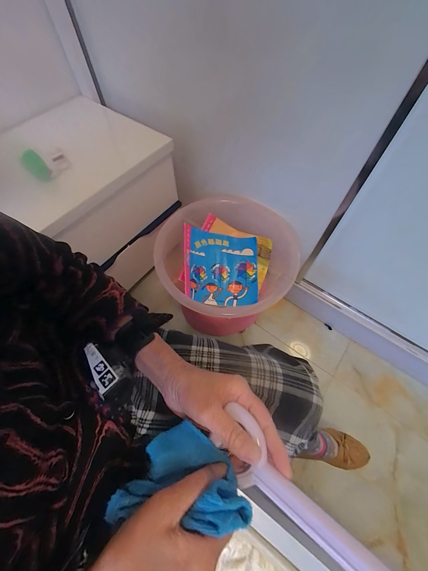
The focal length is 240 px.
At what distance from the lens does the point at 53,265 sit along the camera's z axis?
0.301m

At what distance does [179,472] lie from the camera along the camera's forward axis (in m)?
0.230

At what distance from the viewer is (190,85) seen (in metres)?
0.546

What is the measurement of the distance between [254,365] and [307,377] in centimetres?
6.9

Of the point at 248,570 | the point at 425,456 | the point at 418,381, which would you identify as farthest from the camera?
the point at 418,381

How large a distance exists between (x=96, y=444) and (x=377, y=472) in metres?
0.819

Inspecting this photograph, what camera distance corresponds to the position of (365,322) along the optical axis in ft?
2.590

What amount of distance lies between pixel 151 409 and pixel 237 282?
1.557 ft

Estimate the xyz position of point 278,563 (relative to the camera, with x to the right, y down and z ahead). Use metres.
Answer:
(0.088, 0.378, 0.331)

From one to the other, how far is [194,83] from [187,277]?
435 millimetres

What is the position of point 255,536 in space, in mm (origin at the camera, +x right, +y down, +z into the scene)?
(59, 353, 343)

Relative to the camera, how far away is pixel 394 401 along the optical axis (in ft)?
2.557

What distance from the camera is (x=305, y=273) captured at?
83.0 cm

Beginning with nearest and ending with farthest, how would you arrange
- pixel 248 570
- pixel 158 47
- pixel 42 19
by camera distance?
1. pixel 248 570
2. pixel 158 47
3. pixel 42 19

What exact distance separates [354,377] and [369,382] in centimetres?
4.8

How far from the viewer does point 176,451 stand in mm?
235

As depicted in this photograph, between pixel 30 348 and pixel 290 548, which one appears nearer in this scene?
pixel 30 348

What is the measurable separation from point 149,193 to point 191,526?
2.562 ft

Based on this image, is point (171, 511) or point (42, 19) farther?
point (42, 19)

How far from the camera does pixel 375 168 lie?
514 mm

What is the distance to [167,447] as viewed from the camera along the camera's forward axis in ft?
0.773

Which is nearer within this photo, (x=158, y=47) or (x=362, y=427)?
(x=158, y=47)

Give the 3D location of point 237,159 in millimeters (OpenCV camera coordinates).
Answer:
(60, -321, 618)
